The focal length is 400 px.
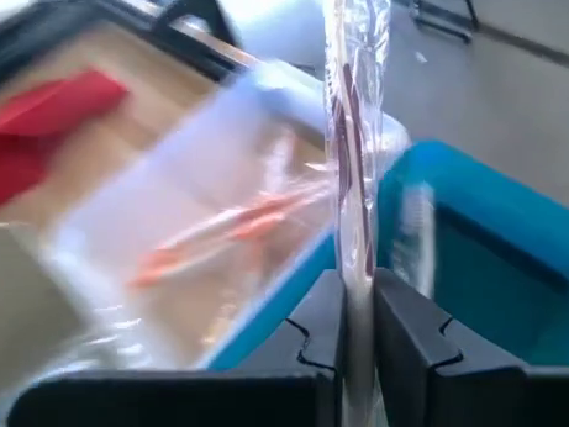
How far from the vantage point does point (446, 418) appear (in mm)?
52

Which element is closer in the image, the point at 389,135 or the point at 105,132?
the point at 389,135

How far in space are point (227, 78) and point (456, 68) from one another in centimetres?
142.0

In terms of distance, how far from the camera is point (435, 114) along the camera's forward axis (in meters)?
1.403

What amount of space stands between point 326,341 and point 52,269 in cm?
19.5

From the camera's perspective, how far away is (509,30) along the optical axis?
1.558 metres

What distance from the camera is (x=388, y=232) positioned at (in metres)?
0.234

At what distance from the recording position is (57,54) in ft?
1.448

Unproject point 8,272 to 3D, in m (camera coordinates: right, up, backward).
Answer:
(-0.160, -0.034, -0.246)

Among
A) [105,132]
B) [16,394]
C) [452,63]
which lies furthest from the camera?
[452,63]

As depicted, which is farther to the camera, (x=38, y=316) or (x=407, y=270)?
(x=38, y=316)

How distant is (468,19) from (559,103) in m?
0.534

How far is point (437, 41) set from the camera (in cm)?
159.3

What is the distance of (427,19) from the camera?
5.350 ft

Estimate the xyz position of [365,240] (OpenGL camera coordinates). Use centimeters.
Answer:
(2.0, -0.6, -9.6)

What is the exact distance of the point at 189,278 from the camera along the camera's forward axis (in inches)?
10.47

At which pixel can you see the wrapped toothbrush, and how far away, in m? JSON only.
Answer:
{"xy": [354, 259], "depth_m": 0.094}

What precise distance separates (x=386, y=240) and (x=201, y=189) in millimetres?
139
